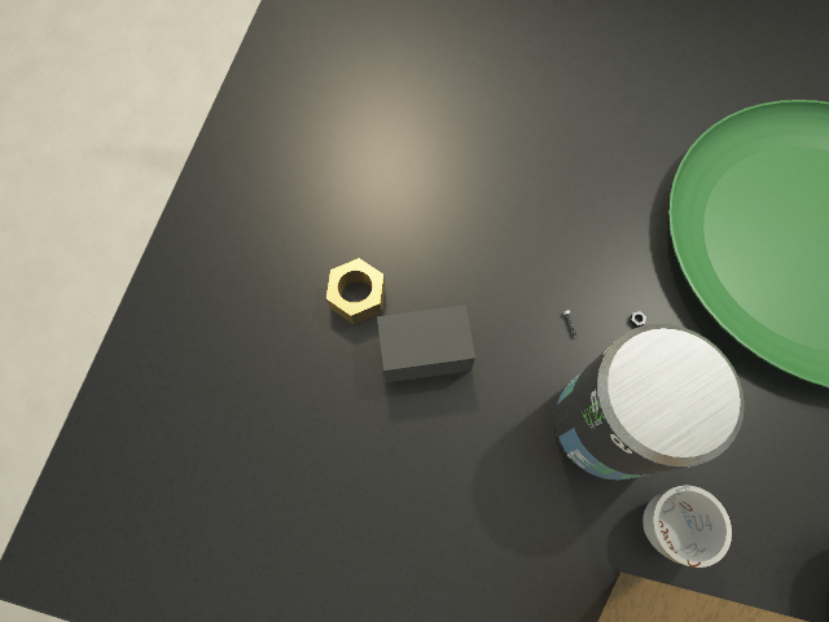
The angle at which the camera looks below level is 70 degrees.
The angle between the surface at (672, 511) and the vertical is 89 degrees.
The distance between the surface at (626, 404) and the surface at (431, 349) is 13 centimeters.
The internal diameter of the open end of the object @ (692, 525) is 4 centimeters.
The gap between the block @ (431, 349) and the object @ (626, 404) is 6 centimeters.
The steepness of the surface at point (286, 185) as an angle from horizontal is 0 degrees.
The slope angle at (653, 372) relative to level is 0 degrees.
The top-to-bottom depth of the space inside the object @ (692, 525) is 3 centimeters.
